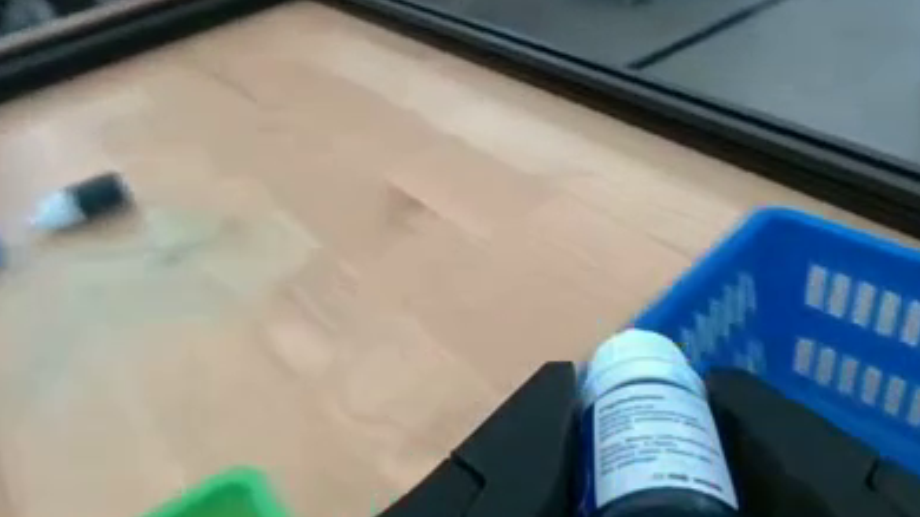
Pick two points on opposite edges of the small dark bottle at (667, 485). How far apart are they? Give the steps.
Physical size ≈ 1.5 cm
Endpoints: (588, 485), (734, 485)
Size in pixels = 734 - 588 = 146 px
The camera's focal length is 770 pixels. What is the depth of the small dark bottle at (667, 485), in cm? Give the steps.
Distance from the camera = focal length · physical size / size in pixels = 770 · 1.5 / 146 = 7.9 cm
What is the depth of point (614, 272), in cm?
30.1
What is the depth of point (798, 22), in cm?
260.9
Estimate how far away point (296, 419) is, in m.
0.262
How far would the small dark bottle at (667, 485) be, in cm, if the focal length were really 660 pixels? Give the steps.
Distance from the camera = focal length · physical size / size in pixels = 660 · 1.5 / 146 = 6.8 cm
